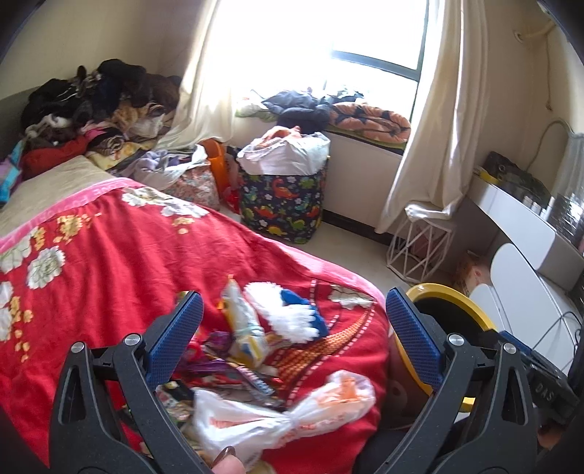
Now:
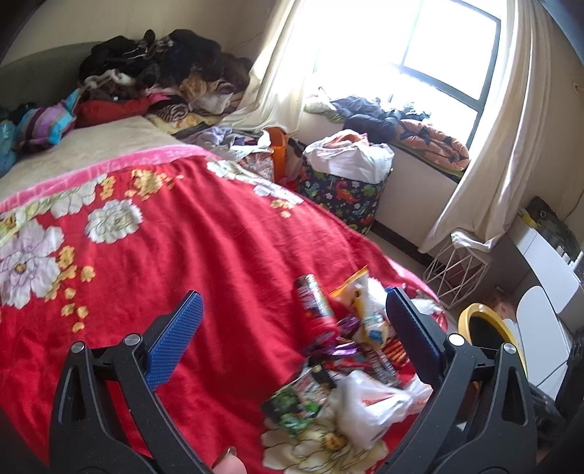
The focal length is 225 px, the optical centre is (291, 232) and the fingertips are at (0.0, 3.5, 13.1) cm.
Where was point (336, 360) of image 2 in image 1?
[205, 377]
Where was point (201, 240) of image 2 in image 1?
[103, 272]
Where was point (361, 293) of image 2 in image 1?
[229, 304]
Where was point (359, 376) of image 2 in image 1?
[209, 396]
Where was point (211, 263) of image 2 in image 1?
[106, 292]
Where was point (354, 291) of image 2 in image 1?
[222, 303]
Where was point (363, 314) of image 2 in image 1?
[234, 326]
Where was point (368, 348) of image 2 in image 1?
[235, 364]
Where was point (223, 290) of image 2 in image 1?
[108, 316]
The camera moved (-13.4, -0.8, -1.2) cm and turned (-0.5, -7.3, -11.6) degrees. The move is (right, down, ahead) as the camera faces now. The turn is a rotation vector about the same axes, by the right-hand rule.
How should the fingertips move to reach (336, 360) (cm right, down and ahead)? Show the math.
In image 1: (205, 377)
Lens distortion: too large to triangulate
Depth by eye ≈ 19.9 cm
Right of the camera ≈ 4.6 cm
Down from the camera ≈ 13.1 cm
Offset = (right, down, depth) - fingertips = (4.6, 13.1, 19.9) - (0.0, 3.5, 13.1) = (4.6, 9.6, 6.8) cm
Between the fingers? no
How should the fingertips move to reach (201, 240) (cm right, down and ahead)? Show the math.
In image 1: (103, 272)
Lens distortion: too large to triangulate
Depth by eye ≈ 29.1 cm
Right of the camera ≈ -12.4 cm
Down from the camera ≈ 1.1 cm
Offset = (right, down, depth) - fingertips = (-12.4, 1.1, 29.1) - (0.0, 3.5, 13.1) = (-12.4, -2.4, 16.0) cm
Between the fingers? no
